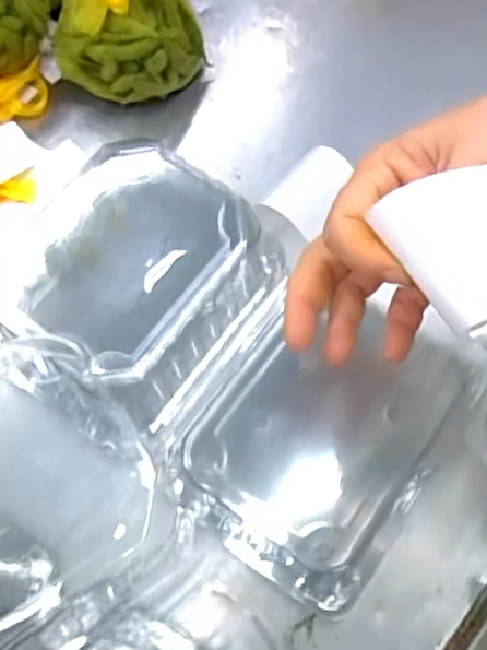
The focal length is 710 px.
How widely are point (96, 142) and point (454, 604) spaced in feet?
1.390

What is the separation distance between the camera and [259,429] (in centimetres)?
42.6

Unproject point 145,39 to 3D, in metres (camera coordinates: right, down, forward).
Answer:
(-0.069, -0.203, 0.513)

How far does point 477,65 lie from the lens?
0.605 m

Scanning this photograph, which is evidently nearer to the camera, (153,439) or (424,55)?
(153,439)

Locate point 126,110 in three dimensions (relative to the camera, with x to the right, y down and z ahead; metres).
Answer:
(-0.091, -0.167, 0.561)

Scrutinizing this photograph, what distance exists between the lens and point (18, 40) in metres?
0.515

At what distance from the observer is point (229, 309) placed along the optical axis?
1.524 feet

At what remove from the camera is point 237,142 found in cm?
56.9

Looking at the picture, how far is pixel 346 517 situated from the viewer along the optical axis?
0.417 meters

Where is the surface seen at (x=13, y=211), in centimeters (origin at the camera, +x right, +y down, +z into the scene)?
(-16.3, -8.1, 51.4)

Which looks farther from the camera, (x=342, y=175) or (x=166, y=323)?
(x=342, y=175)

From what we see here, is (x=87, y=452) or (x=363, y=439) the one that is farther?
(x=87, y=452)

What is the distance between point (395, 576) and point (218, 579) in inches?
4.54

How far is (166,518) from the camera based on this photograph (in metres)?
0.451

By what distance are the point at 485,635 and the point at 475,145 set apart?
30.2 centimetres

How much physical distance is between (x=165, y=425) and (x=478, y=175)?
260 millimetres

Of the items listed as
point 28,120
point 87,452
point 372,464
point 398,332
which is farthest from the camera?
point 28,120

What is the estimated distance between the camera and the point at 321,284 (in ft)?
1.063

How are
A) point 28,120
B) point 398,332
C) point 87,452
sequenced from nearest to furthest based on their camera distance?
point 398,332 → point 87,452 → point 28,120

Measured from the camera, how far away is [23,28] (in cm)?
51.3

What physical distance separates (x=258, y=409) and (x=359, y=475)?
0.239ft

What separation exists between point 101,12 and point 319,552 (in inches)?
14.99
